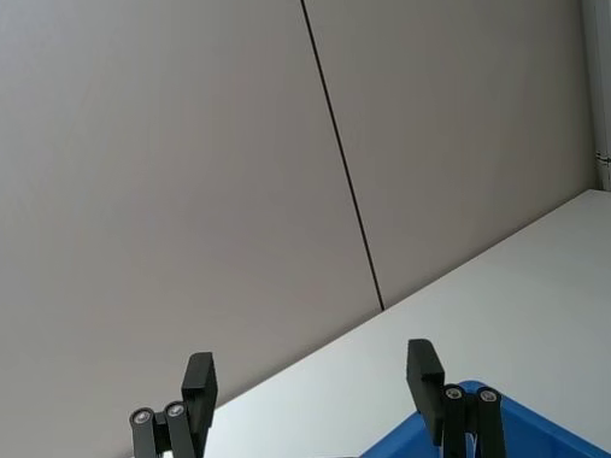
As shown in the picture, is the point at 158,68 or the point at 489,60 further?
the point at 489,60

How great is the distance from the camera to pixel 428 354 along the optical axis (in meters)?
0.17

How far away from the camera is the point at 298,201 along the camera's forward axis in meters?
0.53

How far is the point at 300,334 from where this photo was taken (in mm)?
569

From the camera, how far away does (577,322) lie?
501mm

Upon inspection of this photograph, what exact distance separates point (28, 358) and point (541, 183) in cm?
69.8

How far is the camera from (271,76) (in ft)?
1.60

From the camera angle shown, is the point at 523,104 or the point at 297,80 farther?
the point at 523,104

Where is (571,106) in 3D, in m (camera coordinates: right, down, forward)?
(0.399, -0.184, 0.712)

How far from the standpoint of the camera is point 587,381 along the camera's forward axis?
430 millimetres

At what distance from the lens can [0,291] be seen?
41.2 cm

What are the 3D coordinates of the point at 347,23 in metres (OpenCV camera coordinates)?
(0.047, -0.228, 0.517)

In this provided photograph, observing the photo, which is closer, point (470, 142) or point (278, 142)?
point (278, 142)

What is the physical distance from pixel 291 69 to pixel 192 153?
0.458 ft

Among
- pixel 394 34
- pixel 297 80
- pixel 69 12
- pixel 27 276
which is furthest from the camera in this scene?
pixel 394 34

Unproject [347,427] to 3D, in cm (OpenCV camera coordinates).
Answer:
(3.9, 18.4, 45.3)

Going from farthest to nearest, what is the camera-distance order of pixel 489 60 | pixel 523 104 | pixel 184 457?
1. pixel 523 104
2. pixel 489 60
3. pixel 184 457

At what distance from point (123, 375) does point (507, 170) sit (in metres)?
0.56

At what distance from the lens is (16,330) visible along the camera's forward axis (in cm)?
42.5

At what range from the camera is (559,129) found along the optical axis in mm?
710

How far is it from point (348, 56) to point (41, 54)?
0.31 m

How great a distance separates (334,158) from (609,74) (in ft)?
1.42

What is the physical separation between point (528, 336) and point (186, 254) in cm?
36.1
